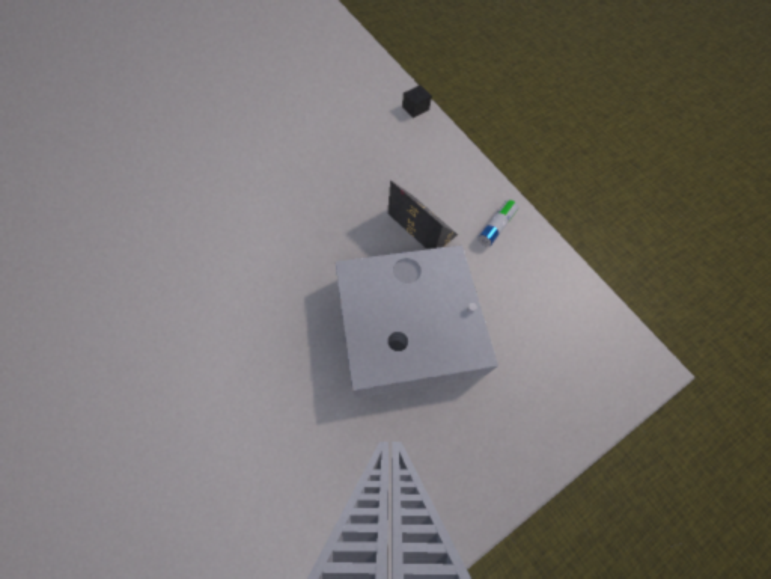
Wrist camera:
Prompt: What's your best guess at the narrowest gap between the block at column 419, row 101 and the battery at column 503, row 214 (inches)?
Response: 6 inches

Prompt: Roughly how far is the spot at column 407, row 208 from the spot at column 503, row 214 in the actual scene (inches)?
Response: 4 inches

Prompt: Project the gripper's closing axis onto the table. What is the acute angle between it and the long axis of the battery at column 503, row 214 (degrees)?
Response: 54°

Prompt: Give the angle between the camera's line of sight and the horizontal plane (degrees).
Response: 65°

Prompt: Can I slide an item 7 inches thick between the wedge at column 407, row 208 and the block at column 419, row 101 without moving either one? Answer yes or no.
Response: no

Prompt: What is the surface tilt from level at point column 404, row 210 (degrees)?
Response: 90°

